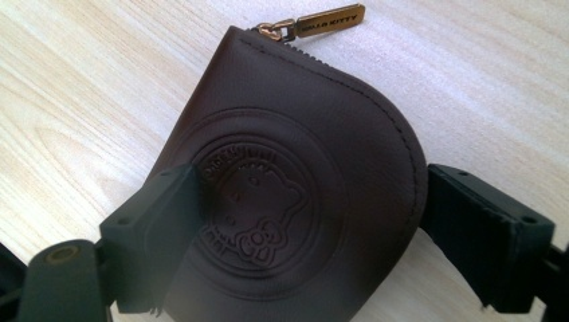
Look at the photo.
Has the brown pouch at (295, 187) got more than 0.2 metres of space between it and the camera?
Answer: no
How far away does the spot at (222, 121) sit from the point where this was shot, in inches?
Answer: ~3.7 inches
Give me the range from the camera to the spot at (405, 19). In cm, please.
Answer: ~10.0 centimetres
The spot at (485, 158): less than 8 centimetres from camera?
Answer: no
